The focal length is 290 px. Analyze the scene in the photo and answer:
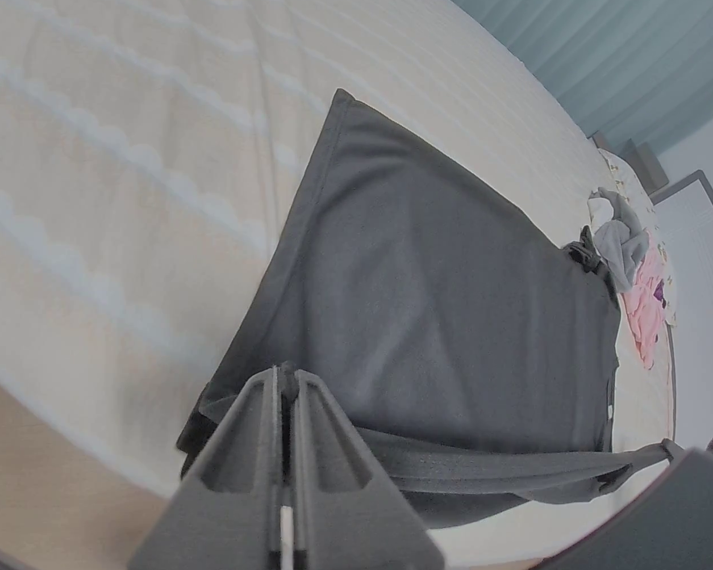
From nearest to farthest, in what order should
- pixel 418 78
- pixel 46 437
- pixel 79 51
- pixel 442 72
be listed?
pixel 46 437 < pixel 79 51 < pixel 418 78 < pixel 442 72

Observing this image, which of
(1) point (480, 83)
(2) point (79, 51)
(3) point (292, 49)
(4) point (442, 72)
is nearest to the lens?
(2) point (79, 51)

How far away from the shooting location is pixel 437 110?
346mm

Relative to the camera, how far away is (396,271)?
0.726 ft

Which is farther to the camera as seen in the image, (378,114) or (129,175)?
(378,114)

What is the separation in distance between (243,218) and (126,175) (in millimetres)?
78

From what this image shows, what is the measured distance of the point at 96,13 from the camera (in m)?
0.12

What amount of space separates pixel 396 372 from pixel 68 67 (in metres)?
0.33

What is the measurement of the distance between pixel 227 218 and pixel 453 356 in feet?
0.63

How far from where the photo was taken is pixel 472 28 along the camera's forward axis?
0.73m

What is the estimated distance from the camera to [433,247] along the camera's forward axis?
250 mm

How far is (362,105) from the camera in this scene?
254 millimetres

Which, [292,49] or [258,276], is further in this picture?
[292,49]

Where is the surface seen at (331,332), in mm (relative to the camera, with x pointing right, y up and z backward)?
(-15, -29, -180)

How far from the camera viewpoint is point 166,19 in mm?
165

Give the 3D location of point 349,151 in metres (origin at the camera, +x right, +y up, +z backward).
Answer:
(-0.003, 0.110, -0.229)

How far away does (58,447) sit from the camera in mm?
95

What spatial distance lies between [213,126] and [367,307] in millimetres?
166

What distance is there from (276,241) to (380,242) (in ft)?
0.26

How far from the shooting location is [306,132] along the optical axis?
21.4cm

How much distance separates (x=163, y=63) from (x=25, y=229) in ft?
0.55

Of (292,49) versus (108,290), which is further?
(292,49)

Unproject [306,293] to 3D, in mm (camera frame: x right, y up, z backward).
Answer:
(-30, -6, -177)
